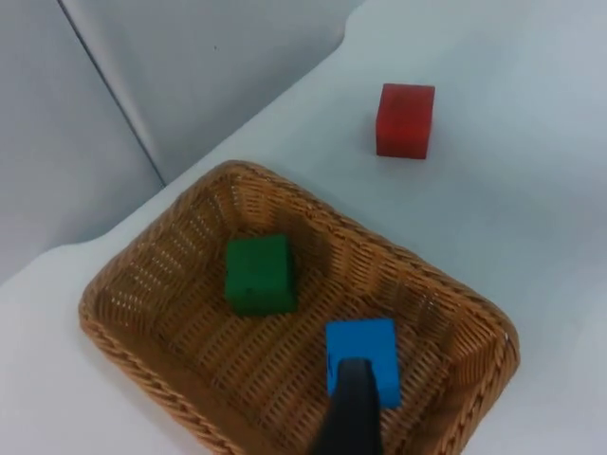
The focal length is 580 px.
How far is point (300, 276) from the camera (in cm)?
50.3
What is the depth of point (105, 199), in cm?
57.9
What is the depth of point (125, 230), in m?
0.564
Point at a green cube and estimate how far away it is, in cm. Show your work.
Position in the image: (258, 275)
Edges: (254, 237), (262, 316)
Span in pixels = √((262 - 254)² + (316 - 237)²) = 79 px
Real span ≈ 6.7 cm
Distance = focal length · real span / span in pixels = 580 · 6.7 / 79 = 49.2 cm
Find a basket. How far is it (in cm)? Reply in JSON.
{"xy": [313, 211], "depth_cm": 47.3}
